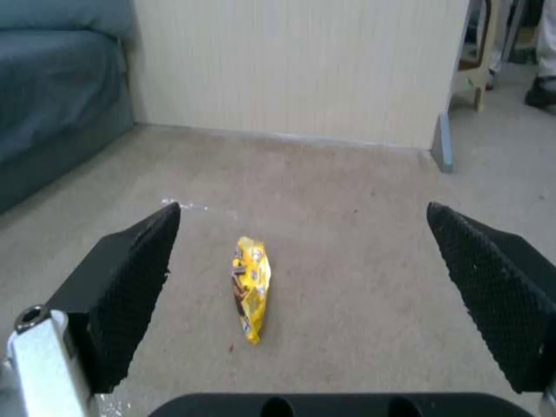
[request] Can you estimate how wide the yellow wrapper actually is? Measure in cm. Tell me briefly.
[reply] Something like 6.5 cm.
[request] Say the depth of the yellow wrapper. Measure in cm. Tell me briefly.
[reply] It's 58.5 cm away.
